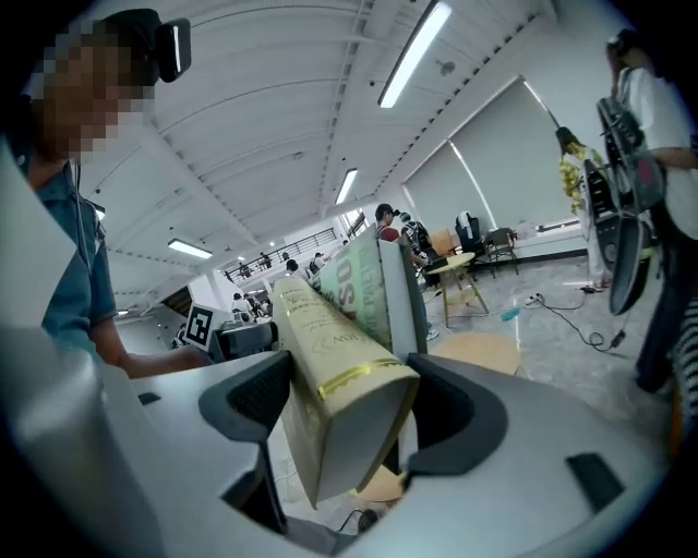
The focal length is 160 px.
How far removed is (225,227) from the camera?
267.9 cm

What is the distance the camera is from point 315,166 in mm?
2395

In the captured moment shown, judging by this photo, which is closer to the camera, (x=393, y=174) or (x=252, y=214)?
(x=252, y=214)

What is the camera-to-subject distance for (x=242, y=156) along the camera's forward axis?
4.877 ft

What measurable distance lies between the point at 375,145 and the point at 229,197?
101.31 inches

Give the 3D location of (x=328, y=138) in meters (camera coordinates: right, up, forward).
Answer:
(-0.294, 1.888, 1.898)

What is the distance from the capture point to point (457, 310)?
6.318ft

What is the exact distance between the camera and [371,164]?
10.003ft

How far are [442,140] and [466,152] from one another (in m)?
0.491

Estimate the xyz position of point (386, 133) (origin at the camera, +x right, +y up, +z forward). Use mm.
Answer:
(607, 2349, 2208)

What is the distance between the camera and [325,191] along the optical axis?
3254 mm

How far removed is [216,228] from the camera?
2526mm

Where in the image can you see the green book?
(364, 284)

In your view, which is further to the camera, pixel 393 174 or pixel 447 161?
pixel 393 174

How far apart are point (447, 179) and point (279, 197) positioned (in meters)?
3.322

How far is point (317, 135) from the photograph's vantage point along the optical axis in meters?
1.753

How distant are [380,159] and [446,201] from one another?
1.654m
